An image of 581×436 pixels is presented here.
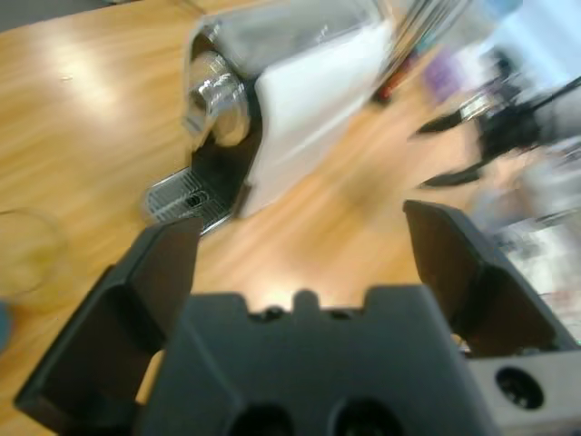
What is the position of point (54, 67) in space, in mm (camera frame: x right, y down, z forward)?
(-329, -228, 353)

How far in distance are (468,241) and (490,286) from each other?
1.4 cm

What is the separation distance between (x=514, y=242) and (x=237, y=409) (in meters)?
0.71

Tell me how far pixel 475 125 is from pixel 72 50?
1.926 ft

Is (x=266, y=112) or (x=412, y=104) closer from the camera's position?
(x=266, y=112)

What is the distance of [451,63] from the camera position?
753 mm

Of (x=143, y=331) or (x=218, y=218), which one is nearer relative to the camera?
(x=143, y=331)

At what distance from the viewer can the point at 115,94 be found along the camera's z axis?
37.5cm

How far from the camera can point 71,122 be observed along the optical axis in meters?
0.34

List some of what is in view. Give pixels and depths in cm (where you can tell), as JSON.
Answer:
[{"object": "glass", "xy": [23, 250]}, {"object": "machine", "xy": [290, 109], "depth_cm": 22.1}]

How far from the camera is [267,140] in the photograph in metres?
0.23

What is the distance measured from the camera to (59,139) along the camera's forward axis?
0.32 meters

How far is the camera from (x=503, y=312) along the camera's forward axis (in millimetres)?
70

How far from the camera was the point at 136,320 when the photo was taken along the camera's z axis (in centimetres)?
7.8

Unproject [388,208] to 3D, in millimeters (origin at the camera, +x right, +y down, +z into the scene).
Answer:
(178, -52, 518)

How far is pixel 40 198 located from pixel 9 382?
187mm

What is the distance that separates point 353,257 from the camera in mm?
441

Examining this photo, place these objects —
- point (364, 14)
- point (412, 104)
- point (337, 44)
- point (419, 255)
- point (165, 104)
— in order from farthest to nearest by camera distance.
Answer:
1. point (412, 104)
2. point (165, 104)
3. point (364, 14)
4. point (337, 44)
5. point (419, 255)
